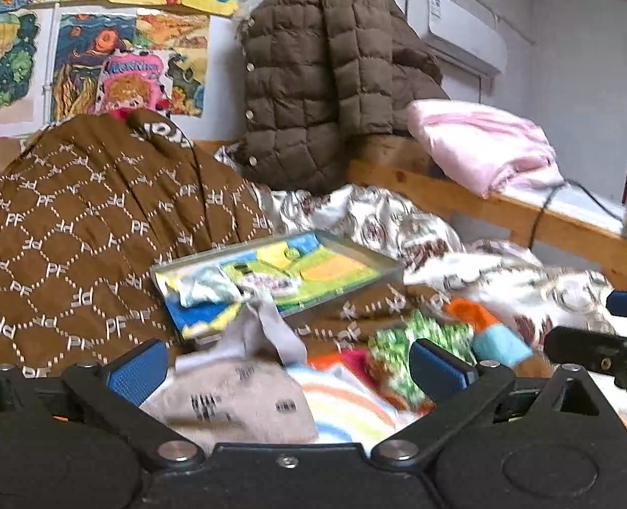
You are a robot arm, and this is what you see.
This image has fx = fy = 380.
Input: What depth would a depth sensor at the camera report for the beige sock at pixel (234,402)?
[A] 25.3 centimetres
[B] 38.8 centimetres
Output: A
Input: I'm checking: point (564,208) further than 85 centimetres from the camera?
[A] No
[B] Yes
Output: A
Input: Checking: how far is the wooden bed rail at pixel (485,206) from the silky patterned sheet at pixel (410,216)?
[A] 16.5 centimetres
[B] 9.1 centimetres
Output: A
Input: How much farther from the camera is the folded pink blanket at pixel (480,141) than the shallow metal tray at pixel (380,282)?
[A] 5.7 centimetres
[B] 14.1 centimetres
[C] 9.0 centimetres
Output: B
